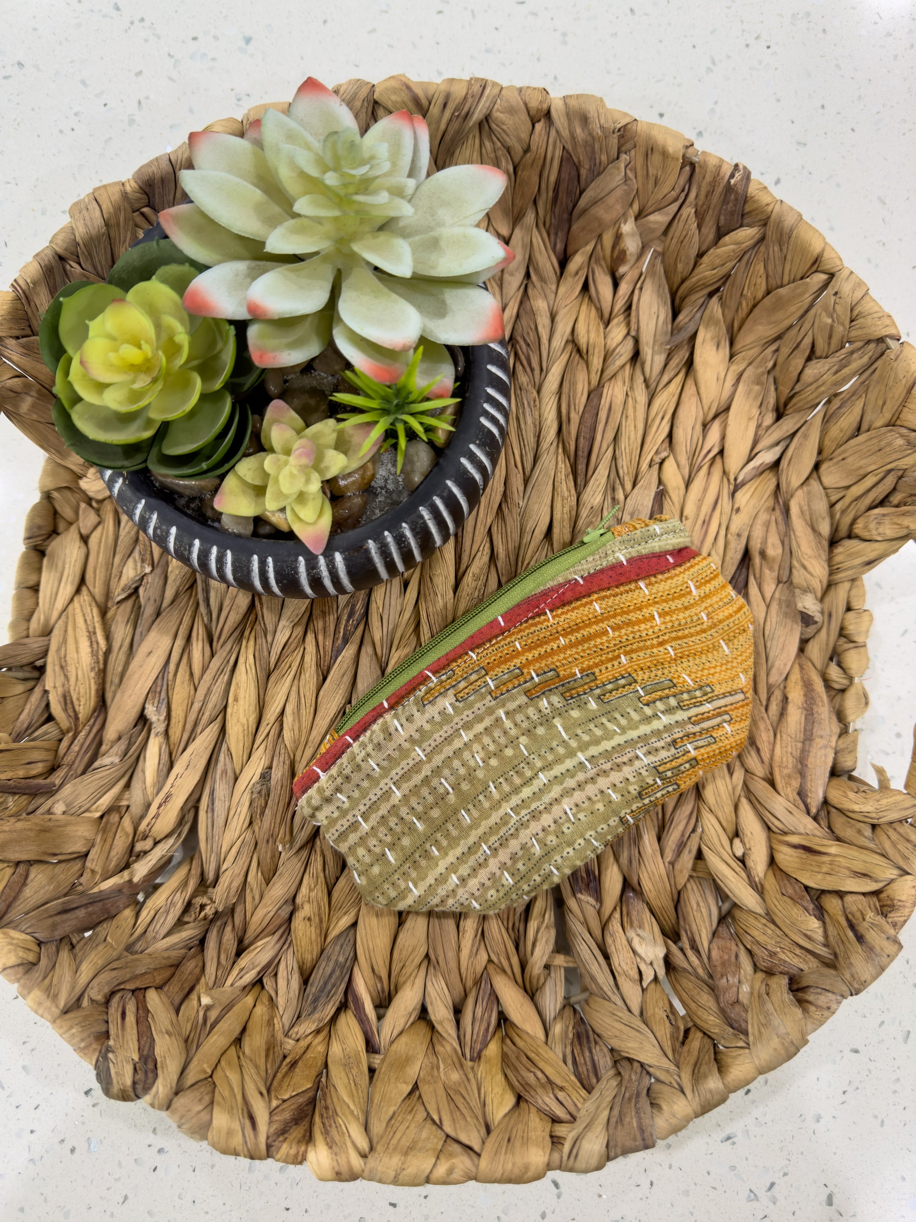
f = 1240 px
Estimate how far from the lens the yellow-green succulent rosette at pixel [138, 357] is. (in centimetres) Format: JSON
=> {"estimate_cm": 33.8}
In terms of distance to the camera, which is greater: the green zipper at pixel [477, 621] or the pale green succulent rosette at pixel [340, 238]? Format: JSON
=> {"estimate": "green zipper"}
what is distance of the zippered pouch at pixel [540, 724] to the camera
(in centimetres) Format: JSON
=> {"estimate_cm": 42.5}
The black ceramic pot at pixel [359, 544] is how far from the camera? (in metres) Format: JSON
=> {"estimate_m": 0.373}
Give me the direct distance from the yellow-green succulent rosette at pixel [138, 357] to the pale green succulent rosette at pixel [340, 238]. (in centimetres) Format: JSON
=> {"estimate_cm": 6.6}
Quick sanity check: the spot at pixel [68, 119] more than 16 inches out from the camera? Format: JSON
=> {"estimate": true}
